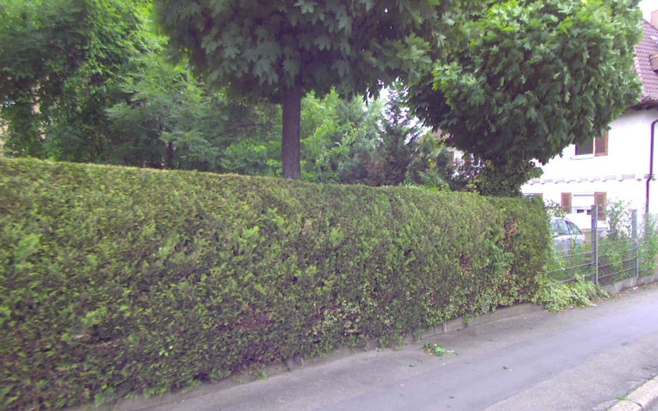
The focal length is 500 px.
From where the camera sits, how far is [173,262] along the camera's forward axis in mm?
3301

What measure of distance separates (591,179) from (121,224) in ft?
86.4

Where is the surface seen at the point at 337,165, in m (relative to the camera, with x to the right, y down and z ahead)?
(0.18, -0.83, 10.78)

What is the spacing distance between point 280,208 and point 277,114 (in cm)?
614

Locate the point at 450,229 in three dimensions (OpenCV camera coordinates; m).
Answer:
(1.35, 0.26, 5.63)

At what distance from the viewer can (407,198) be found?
5.20 metres

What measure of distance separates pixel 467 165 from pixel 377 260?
4.51m

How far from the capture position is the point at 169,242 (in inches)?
131

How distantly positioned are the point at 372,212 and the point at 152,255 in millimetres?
2227

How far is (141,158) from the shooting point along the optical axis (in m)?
10.0

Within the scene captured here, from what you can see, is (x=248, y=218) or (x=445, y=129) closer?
(x=248, y=218)

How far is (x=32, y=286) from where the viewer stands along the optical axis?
271cm

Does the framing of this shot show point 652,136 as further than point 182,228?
Yes

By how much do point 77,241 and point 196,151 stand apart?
17.8 feet

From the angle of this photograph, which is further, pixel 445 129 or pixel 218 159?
pixel 218 159

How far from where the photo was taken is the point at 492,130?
23.1ft

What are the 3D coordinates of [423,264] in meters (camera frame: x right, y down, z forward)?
(0.98, 0.60, 5.26)

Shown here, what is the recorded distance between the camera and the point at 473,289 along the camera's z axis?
242 inches

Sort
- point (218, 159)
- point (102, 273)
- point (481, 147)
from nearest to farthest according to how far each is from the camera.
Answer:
point (102, 273) < point (481, 147) < point (218, 159)

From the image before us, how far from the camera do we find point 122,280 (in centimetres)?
305

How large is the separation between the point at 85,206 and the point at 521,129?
573 centimetres

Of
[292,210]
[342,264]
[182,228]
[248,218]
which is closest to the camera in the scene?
[182,228]

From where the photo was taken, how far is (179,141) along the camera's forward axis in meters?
8.31
